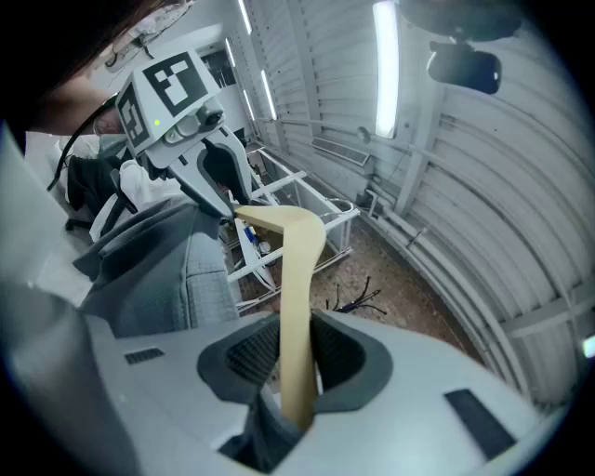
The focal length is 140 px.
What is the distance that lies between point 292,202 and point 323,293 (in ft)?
4.336

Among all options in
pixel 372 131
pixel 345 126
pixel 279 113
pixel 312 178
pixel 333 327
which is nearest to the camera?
pixel 333 327

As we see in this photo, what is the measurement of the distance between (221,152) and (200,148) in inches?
1.15

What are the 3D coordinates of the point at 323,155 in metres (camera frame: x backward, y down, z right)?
(-2.116, -1.384, 0.410)

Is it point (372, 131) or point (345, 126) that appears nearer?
point (372, 131)

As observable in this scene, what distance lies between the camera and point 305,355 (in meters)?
0.079

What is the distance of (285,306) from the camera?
10.0 centimetres

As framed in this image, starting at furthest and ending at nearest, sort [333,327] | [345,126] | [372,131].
[345,126]
[372,131]
[333,327]

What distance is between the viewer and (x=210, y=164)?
0.527 feet

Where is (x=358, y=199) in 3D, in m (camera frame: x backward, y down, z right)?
(-1.861, -0.561, 0.849)

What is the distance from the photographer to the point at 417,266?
131.1 centimetres

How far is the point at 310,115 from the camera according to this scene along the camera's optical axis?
1.965 metres

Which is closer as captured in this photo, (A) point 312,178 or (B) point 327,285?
(B) point 327,285

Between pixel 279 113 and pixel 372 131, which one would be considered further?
pixel 279 113

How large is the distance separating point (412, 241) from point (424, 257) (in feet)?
0.704

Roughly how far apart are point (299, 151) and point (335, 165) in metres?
1.842

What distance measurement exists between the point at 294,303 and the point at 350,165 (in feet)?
6.650

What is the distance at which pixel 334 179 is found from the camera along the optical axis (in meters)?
2.106

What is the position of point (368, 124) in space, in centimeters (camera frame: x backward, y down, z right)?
(-135.9, -144.0, 87.9)

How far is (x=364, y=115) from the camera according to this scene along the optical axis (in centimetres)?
132.2

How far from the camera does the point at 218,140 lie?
0.134 metres

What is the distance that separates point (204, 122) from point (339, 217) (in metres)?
1.086

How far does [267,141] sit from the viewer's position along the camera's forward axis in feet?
13.352
